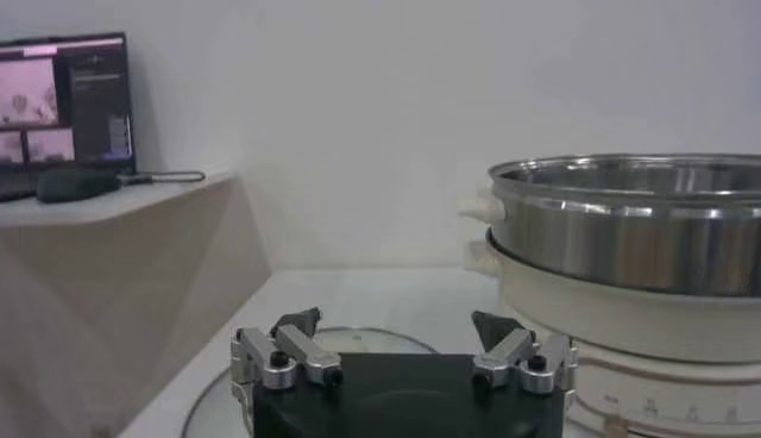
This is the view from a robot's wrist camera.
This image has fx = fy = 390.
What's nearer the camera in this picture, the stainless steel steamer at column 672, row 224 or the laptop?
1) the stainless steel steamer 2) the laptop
1
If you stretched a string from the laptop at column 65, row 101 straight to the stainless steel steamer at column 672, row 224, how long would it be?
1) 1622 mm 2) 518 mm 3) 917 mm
3
